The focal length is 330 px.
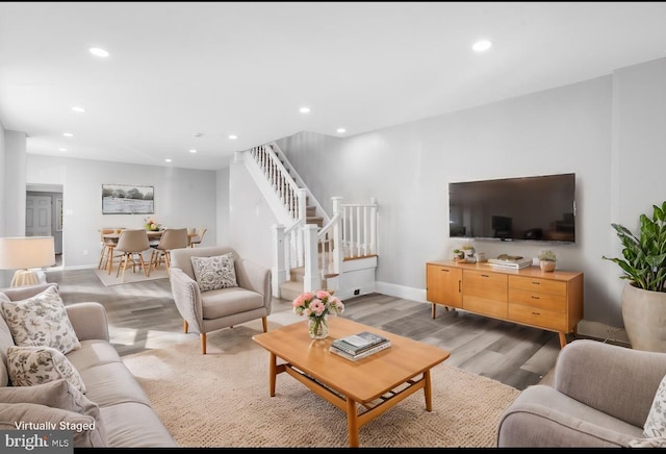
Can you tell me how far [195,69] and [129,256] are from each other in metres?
5.25

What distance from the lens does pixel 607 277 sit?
2975 mm

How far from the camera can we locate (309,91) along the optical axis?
3182 mm

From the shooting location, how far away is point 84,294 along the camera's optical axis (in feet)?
16.2

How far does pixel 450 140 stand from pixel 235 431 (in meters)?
3.70

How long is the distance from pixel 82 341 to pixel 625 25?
13.3 ft

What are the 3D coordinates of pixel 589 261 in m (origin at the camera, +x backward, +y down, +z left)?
(-3.08, 0.33, -2.40)

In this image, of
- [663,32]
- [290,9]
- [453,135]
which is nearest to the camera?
[290,9]

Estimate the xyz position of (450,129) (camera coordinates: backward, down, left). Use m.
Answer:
(-4.04, -1.19, -1.44)

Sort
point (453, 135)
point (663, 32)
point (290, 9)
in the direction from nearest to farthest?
point (290, 9) < point (663, 32) < point (453, 135)

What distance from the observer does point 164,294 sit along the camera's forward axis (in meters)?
4.97

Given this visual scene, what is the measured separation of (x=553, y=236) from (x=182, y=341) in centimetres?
371

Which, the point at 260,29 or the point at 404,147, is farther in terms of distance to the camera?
the point at 404,147

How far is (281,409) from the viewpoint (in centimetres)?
203

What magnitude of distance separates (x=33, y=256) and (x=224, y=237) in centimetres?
659

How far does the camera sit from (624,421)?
4.25 feet

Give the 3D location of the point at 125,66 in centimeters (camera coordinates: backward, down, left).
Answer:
(-259, -127, 164)

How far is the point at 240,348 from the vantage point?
295 centimetres

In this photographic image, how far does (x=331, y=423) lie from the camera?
1.89 meters

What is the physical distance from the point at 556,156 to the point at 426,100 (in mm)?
1407

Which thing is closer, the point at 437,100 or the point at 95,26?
the point at 95,26

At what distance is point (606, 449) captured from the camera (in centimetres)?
92

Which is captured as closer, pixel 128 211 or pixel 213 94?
pixel 213 94
